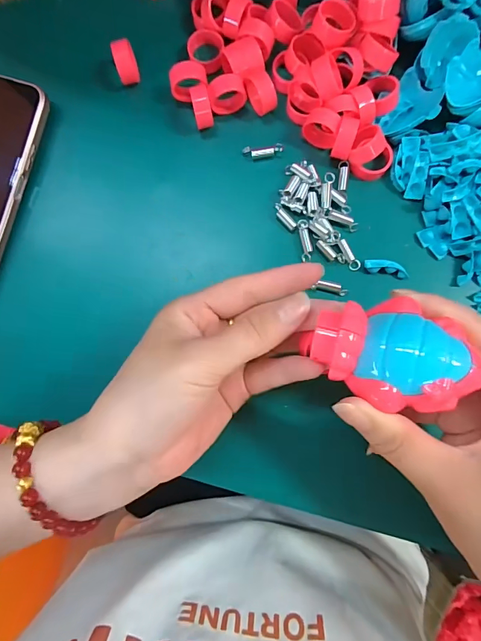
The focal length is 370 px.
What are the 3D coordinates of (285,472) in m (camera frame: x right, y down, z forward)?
(0.028, 0.096, 0.239)

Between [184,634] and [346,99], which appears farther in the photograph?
[346,99]

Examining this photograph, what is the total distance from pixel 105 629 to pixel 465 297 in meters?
0.292

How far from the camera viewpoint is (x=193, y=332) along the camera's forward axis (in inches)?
7.52

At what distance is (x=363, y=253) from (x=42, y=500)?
0.234 metres

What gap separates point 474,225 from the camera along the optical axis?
0.238 metres

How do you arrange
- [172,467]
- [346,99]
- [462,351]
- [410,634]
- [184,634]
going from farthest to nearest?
[410,634] > [346,99] > [184,634] > [172,467] > [462,351]

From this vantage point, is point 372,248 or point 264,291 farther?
point 372,248

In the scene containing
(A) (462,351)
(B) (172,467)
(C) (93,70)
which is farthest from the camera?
(C) (93,70)

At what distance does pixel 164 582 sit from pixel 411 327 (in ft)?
0.728

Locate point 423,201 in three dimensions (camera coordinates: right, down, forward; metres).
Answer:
(0.123, -0.080, 0.253)

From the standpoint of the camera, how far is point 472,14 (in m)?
0.235

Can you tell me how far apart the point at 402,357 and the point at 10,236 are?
257 mm

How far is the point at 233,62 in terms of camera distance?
24.3 centimetres

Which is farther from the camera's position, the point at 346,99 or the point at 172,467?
the point at 346,99

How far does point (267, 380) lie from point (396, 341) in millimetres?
70

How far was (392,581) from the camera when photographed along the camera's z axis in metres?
0.332

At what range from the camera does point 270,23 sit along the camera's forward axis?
0.819 ft

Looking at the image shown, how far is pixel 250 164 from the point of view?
26.3cm

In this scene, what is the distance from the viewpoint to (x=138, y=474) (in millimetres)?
174

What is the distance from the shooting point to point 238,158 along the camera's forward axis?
10.38 inches

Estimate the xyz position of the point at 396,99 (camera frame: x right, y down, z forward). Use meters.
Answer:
(0.104, -0.148, 0.249)

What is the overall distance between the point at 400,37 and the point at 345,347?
0.223 metres
